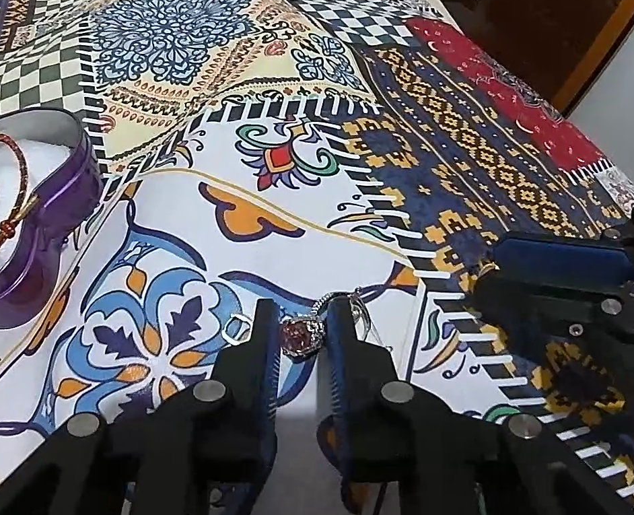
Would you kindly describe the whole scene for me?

A black gripper reaches in from the bottom of the view, with its two jaws on either side of a piece of jewelry with a reddish stone. Other small silver-colored jewelry lies close by, and a shiny purple container with something white inside sits at the left. Everything is set on a brightly patterned cloth, with a brown panel and a pale wall in the background.

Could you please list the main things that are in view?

I can see a black gripper, small silver-colored jewelry including a piece with a reddish stone, a purple container with a white interior, a patterned cloth, and a brown panel in the background.

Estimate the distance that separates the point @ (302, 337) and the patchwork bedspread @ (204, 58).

18.6 centimeters

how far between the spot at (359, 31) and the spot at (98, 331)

28.7 centimeters

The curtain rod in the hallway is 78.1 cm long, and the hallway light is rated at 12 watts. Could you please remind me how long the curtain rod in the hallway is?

The curtain rod in the hallway is 78.1 cm long.

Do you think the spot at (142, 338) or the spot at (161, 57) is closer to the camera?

the spot at (142, 338)

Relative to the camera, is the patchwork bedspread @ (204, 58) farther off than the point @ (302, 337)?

yes

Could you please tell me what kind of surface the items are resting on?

They are resting on a colorful patterned cloth with a patchwork-style print.

